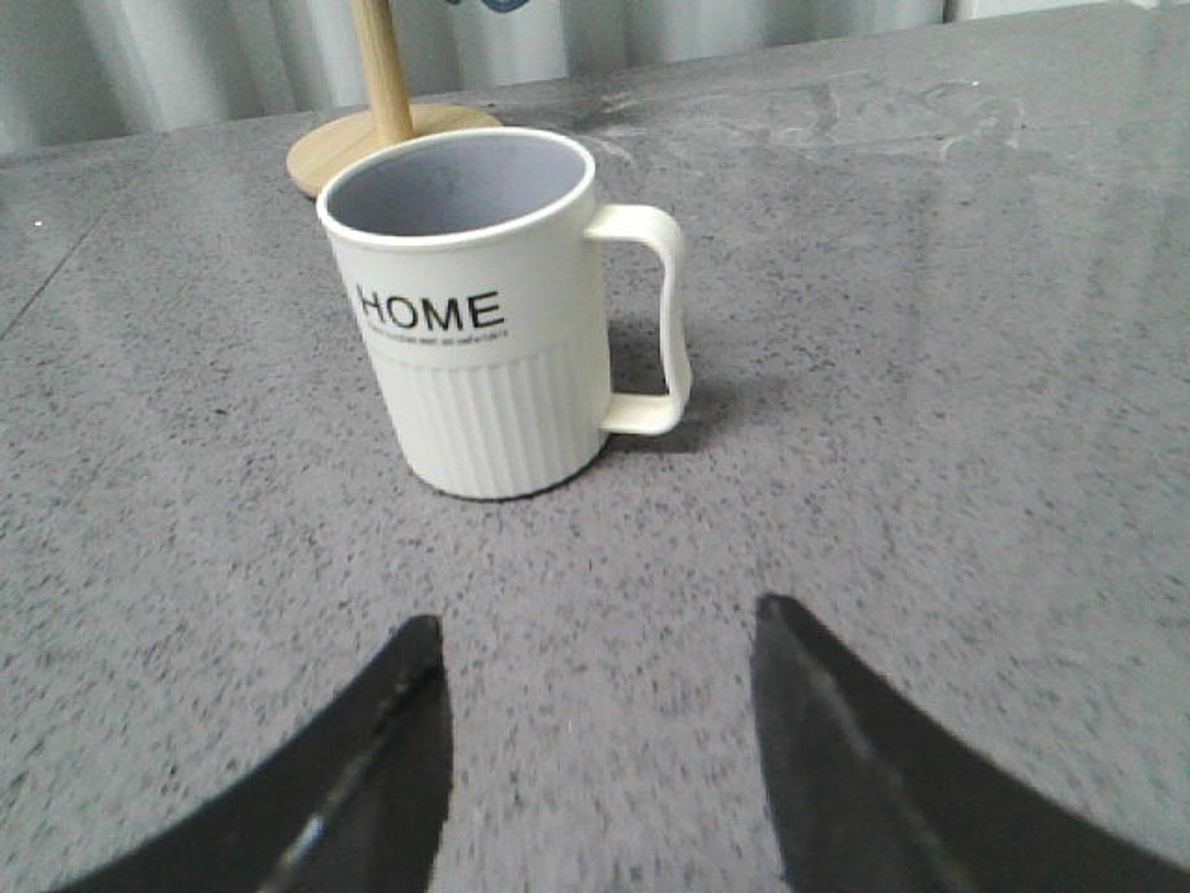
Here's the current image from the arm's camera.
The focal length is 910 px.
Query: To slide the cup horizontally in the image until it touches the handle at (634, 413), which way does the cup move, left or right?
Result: right
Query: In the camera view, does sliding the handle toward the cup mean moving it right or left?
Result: left
